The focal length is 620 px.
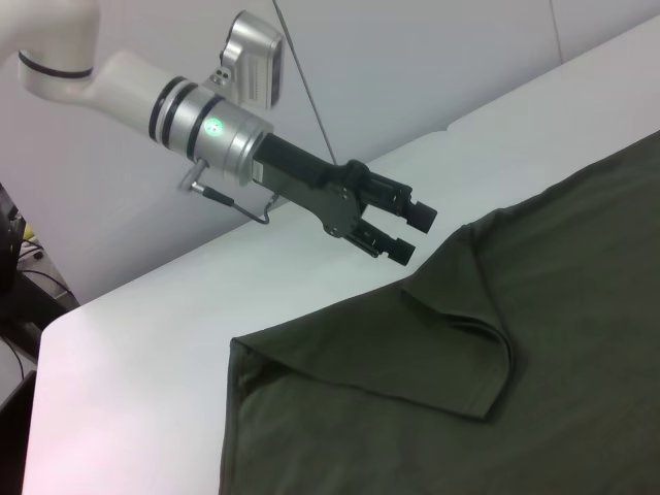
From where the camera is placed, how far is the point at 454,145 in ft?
2.664

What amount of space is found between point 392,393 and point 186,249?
49.5 cm

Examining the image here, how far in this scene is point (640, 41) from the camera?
894mm

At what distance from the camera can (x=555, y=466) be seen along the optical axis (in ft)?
1.122

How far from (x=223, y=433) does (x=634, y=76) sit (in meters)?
0.658

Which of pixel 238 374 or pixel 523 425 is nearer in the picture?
pixel 523 425

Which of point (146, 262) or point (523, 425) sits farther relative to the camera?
point (146, 262)

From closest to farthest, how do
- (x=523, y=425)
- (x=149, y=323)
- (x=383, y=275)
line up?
1. (x=523, y=425)
2. (x=383, y=275)
3. (x=149, y=323)

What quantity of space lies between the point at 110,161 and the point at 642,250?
1.999 ft

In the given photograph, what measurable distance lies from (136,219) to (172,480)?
44.6 cm

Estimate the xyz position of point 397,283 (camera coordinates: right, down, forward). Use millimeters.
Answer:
(53, 29, 537)

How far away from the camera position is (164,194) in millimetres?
822

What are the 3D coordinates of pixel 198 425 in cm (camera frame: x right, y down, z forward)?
(-10.9, 13.9, 49.7)

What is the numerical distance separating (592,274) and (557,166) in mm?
214

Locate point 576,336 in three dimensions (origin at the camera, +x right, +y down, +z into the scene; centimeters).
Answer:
(16.2, 5.9, 42.3)

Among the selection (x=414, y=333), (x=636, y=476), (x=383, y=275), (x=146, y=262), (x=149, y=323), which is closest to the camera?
(x=636, y=476)

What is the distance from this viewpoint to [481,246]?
561 millimetres

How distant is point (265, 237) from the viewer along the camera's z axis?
2.555 feet

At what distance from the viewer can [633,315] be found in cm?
42.1

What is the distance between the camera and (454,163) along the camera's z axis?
76.4 centimetres

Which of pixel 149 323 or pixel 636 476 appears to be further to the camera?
pixel 149 323

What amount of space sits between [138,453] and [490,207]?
395 mm

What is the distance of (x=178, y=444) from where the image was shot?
0.486 meters
